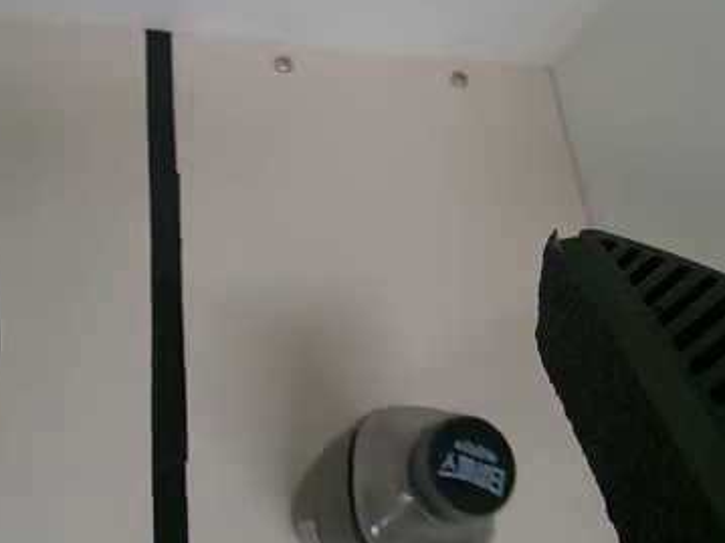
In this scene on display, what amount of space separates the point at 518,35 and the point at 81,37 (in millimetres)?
320

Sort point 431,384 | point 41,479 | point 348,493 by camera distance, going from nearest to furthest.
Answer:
point 348,493, point 41,479, point 431,384

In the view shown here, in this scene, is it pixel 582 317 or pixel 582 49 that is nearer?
pixel 582 317

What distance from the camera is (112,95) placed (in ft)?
1.661

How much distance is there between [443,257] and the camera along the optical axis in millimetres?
544

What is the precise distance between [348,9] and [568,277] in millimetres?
478

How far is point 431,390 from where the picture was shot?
0.504m

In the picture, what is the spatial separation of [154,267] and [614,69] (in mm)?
354

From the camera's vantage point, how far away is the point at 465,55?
616 mm

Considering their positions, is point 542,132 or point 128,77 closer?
point 128,77

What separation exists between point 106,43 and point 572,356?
49.0 centimetres

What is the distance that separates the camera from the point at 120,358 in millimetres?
448

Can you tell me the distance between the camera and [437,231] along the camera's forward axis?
0.550 m

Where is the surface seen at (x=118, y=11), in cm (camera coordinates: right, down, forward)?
(-16.4, -17.5, 51.3)

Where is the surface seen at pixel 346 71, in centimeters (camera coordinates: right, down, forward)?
(-1.2, -14.7, 57.6)

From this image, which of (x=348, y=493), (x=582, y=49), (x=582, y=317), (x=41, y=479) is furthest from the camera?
(x=582, y=49)

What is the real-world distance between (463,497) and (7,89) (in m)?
0.373

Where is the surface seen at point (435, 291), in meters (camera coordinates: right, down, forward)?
(0.047, 0.013, 0.532)

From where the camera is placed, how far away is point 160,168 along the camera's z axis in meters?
0.499

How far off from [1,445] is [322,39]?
0.344 meters

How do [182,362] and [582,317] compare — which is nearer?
[582,317]

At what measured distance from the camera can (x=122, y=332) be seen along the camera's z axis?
1.488 ft

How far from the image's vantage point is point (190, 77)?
0.531 meters
